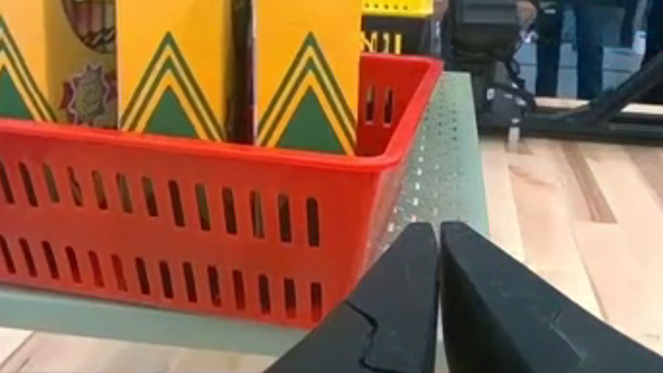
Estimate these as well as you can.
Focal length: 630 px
Input: distance camera the spot at x=259, y=290
Answer in a sentence.
Output: Relative to the camera, the spot at x=259, y=290 sits at a depth of 17.5 centimeters.
Input: distance camera the spot at x=290, y=53
Answer in a sentence.
Output: Relative to the camera, the spot at x=290, y=53 sits at a depth of 15.5 centimeters.
Input: distance camera the spot at x=182, y=288
Answer in a sentence.
Output: Relative to the camera, the spot at x=182, y=288 sits at a depth of 18.1 centimeters.
Input: distance camera the spot at x=242, y=124
Answer in a sentence.
Output: Relative to the camera, the spot at x=242, y=124 sits at a depth of 17.7 centimeters.
Input: distance camera the spot at x=128, y=360
Answer in a sentence.
Output: Relative to the camera, the spot at x=128, y=360 sits at a depth of 39.2 centimeters.
